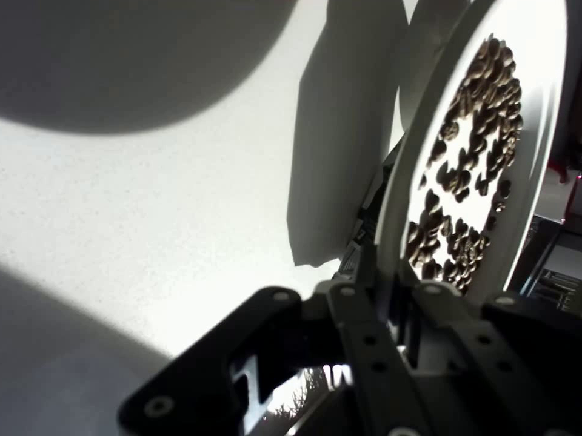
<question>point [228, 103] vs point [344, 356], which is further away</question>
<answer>point [228, 103]</answer>
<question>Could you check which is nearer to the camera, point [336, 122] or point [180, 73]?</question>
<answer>point [180, 73]</answer>
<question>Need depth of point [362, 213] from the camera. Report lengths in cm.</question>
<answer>34.6</answer>
